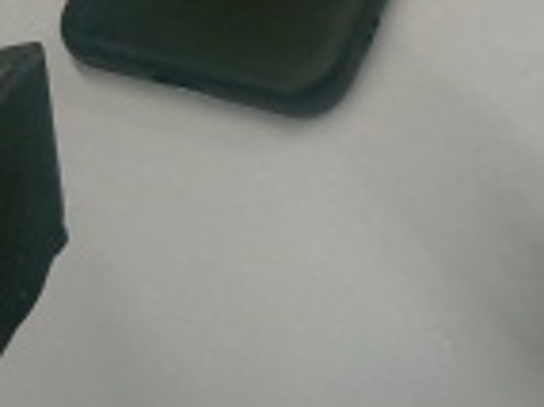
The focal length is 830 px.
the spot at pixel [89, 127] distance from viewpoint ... 19.6 cm
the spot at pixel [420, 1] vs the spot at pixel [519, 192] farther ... the spot at pixel [420, 1]
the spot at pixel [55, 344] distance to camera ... 17.8 cm
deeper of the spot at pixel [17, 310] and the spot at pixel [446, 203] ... the spot at pixel [446, 203]
